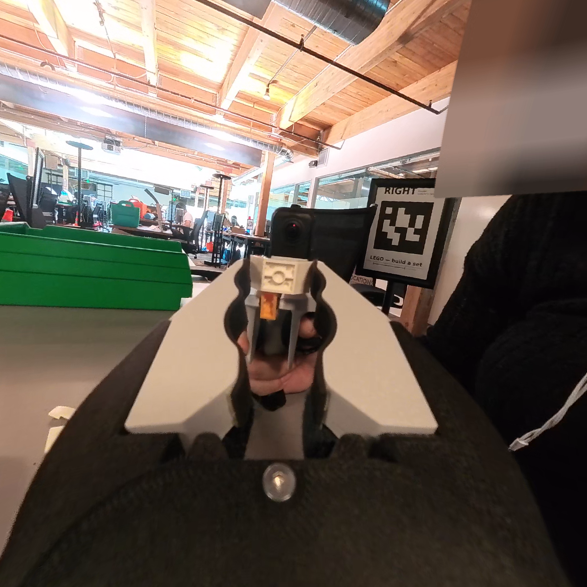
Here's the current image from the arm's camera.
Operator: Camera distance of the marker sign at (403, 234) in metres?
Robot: 0.88 metres from the camera.
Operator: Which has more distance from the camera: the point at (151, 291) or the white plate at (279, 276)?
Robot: The more distant is the point at (151, 291).
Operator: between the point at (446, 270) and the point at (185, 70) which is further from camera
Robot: I'd go with the point at (185, 70).
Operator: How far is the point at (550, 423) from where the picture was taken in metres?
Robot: About 0.21 metres from the camera.
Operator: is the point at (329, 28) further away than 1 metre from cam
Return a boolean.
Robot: True
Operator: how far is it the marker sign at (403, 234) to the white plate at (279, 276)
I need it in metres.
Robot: 0.85 metres or so.
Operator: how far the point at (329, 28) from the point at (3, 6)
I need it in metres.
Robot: ~5.03 metres
